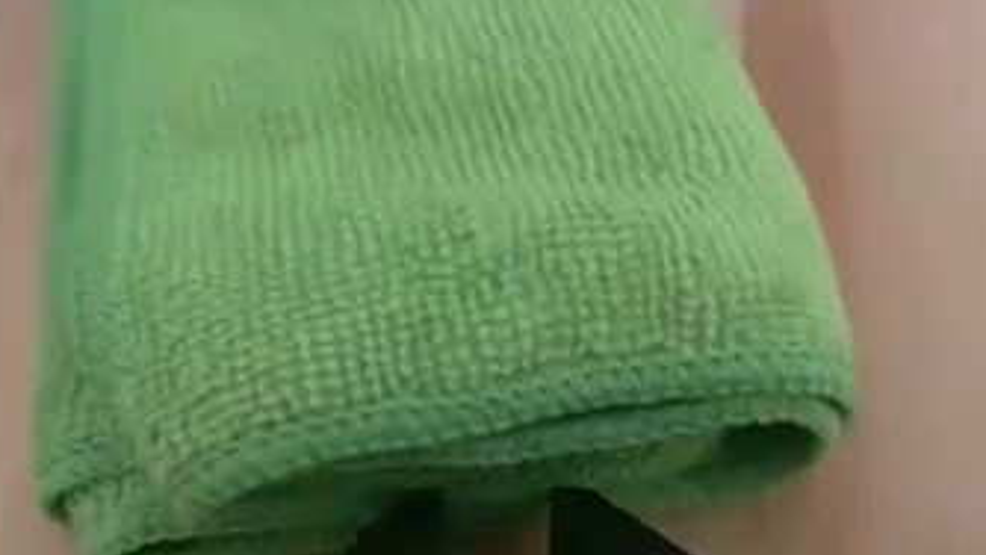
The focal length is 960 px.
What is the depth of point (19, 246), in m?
0.143
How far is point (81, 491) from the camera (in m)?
0.108
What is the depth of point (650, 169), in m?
0.108
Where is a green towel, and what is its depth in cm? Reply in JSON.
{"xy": [438, 261], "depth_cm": 10.2}
